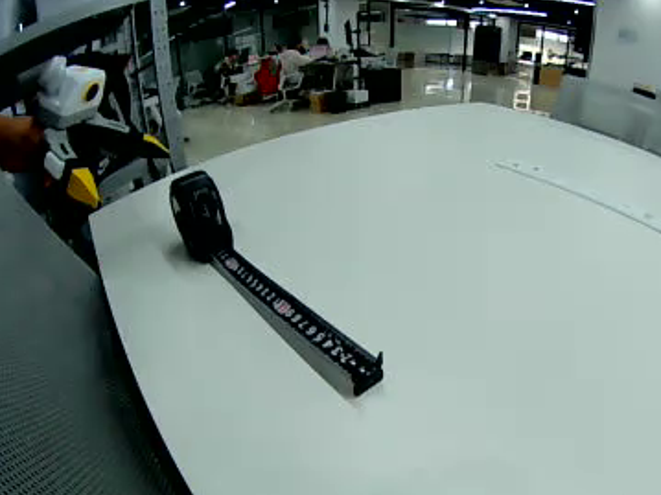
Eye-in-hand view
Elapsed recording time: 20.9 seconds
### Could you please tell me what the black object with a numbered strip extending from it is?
A tape measure

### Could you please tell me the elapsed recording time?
20.9 seconds

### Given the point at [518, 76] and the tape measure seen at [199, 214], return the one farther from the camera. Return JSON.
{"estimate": "point at [518, 76]"}

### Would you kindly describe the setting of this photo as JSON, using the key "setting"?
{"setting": "indoor office or workshop"}

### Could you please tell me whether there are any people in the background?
Yes, there are.

